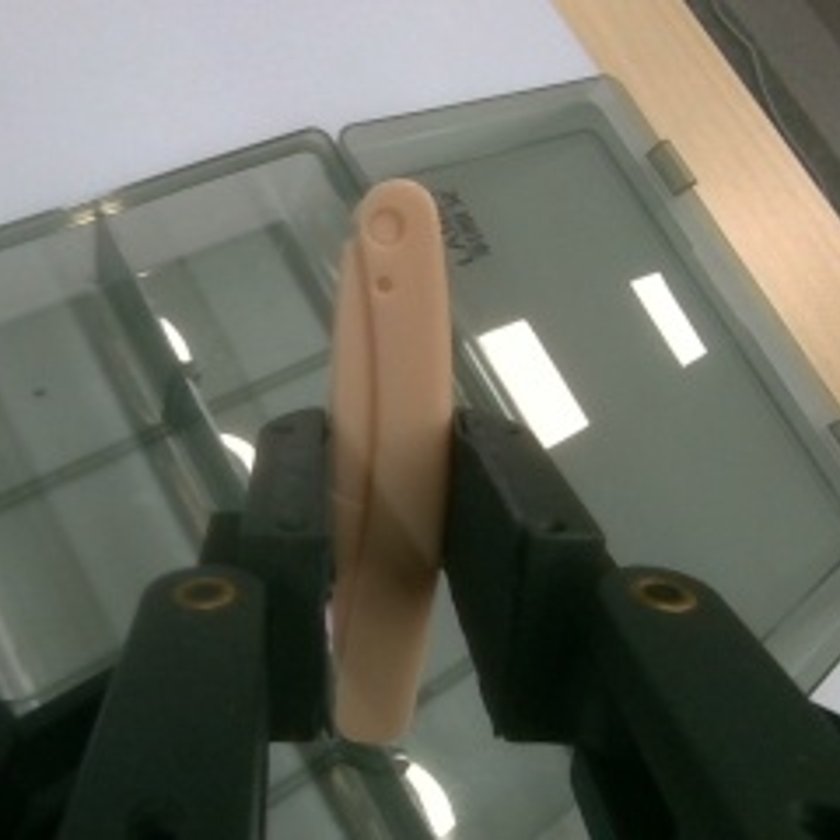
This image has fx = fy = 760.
Query: The tan plastic stick @ x=393, y=337 length? Answer in cm.
Result: 7
